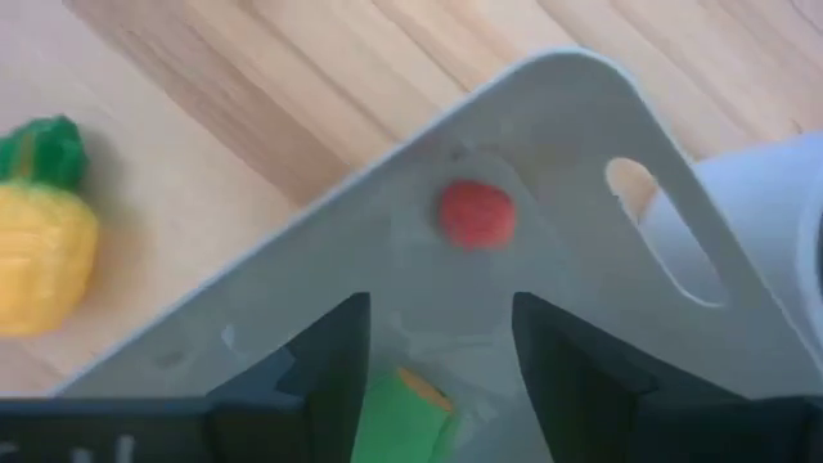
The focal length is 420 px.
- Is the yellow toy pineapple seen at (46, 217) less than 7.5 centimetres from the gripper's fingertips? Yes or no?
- no
